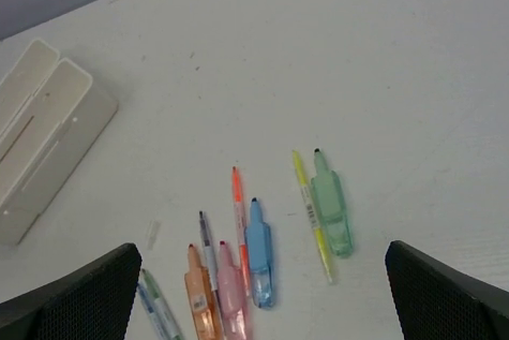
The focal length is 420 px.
Q1. Tell me the distance between the blue marker at column 258, row 253 and the pink marker at column 235, row 299. Give it in m. Just the number.
A1. 0.050

Q2. Exceeds 0.01 metres in width: the green marker at column 330, row 205?
A2. Yes

Q3. What distance is the green marker at column 330, row 205 from the camera at? Give it in m. Just the number.
A3. 0.403

Q4. distance from camera to the blue marker at column 258, row 253? Give it in m. Just the number.
A4. 0.416

Q5. Let me check the distance from the orange marker at column 201, row 298 to the green marker at column 330, row 205. Give it in m. Just the number.
A5. 0.160

